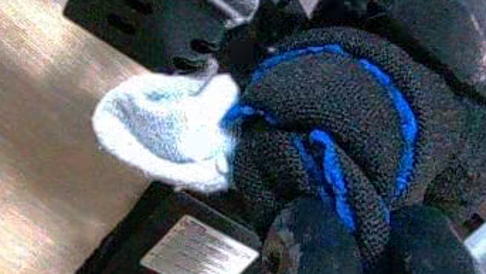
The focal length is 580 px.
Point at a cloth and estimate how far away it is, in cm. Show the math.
Location: (156, 121)
Edges: (163, 181), (165, 76)
Apparent size = sqrt((165 - 163)^2 + (181 - 76)^2) = 105 px
True size ≈ 2.1 cm
Depth = focal length * true size / apparent size = 580 * 2.1 / 105 = 11.6 cm
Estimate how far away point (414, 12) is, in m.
0.110
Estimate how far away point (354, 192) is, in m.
0.089
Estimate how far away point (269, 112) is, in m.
0.100
